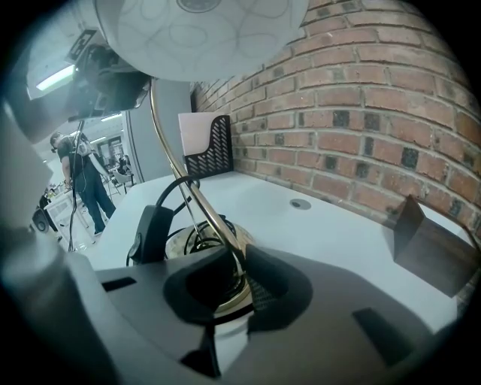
Operator: What's the length of the vector from the surface at column 331, row 248 to the surface at column 308, row 120?
(A) 205 millimeters
(B) 320 millimeters
Robot: B
Operator: How far does the surface at column 256, row 182 sit from the surface at column 287, row 101?
(A) 595 millimeters
(B) 314 millimeters
Robot: B
Operator: I'm wondering how far the surface at column 281, row 182 is from the surface at column 326, row 122.
(A) 242 millimeters
(B) 448 millimeters
(C) 829 millimeters
(D) 1532 millimeters
Robot: A
Operator: I want to know how far the surface at column 281, row 182 is from the camera.
(A) 1121 millimeters
(B) 676 millimeters
(C) 246 millimeters
(D) 408 millimeters
Robot: D
Operator: camera to the surface at column 326, row 122 distance pls
(A) 223 millimeters
(B) 444 millimeters
(C) 884 millimeters
Robot: A
Operator: quick q: the surface at column 256, row 182 under 900 millimeters from the cam?
(A) Yes
(B) No
Robot: A
